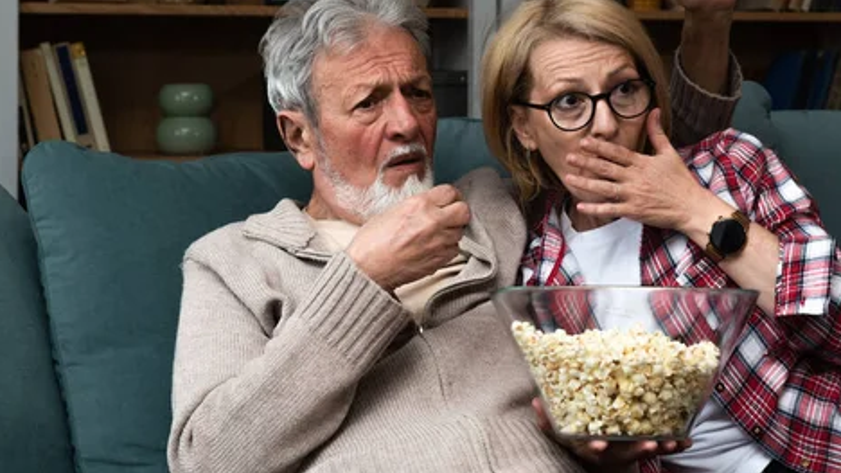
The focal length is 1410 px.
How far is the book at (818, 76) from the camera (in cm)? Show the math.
Edge pixels: (827, 50), (813, 109)
Physical size: about 16.4 cm
Size in pixels = sqrt((827 - 813)^2 + (109 - 50)^2) = 61 px
Depth = focal length * physical size / size in pixels = 1410 * 16.4 / 61 = 379.1 cm
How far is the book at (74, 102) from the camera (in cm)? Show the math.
Edge pixels: (58, 44), (87, 147)
Physical size: about 24.4 cm
Size in pixels = sqrt((87 - 58)^2 + (147 - 44)^2) = 107 px
Depth = focal length * physical size / size in pixels = 1410 * 24.4 / 107 = 321.5 cm
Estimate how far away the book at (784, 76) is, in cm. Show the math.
Edge pixels: (791, 51), (779, 110)
Physical size: about 16.4 cm
Size in pixels = sqrt((791 - 779)^2 + (110 - 51)^2) = 60 px
Depth = focal length * physical size / size in pixels = 1410 * 16.4 / 60 = 385.4 cm
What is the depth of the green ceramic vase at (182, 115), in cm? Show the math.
Edge pixels: (186, 83), (186, 155)
Physical size: about 17.4 cm
Size in pixels = 155 - 83 = 72 px
Depth = focal length * physical size / size in pixels = 1410 * 17.4 / 72 = 340.7 cm
